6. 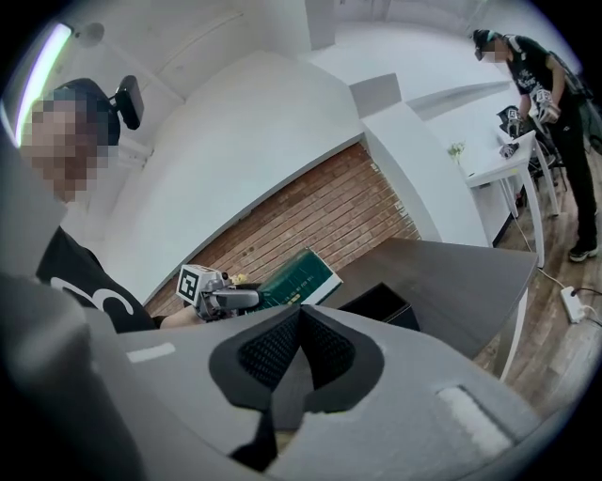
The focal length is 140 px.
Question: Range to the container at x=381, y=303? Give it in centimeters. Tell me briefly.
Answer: About 25.4 cm from the camera.

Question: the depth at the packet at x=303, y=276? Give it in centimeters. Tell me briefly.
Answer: Looks like 20.0 cm.

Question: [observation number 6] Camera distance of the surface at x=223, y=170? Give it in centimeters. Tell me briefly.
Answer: Estimated at 68.5 cm.

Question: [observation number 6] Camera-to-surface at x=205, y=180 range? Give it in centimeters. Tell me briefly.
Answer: That's 70.2 cm.

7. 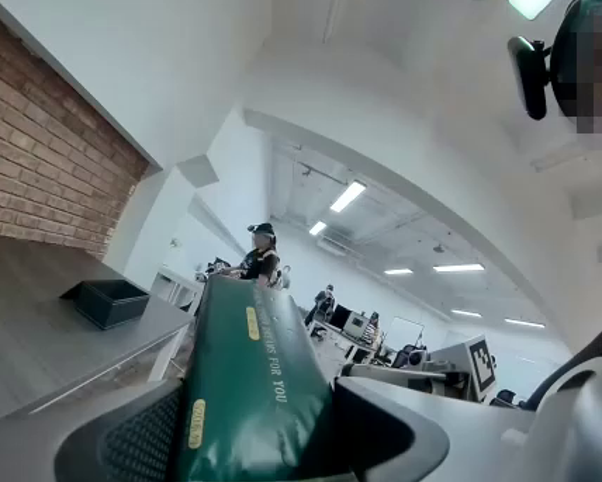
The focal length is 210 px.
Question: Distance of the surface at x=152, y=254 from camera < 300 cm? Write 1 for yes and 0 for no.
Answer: 1

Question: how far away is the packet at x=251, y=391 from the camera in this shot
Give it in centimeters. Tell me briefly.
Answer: About 8.1 cm from the camera.

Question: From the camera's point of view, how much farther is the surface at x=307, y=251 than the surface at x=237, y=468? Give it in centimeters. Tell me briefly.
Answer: Depth difference is 428.3 cm.

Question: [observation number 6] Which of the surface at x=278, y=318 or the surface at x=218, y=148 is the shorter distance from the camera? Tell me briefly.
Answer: I'd say the surface at x=278, y=318.

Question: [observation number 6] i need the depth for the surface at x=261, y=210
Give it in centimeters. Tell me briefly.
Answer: That's 78.2 cm.

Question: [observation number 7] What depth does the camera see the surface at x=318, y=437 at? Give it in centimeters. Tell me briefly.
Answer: Its depth is about 7.3 cm.

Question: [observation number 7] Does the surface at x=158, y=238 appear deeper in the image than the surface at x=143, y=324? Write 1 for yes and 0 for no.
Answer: 1

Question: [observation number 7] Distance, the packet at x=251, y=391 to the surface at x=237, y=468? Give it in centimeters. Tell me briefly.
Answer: Roughly 3.6 cm.

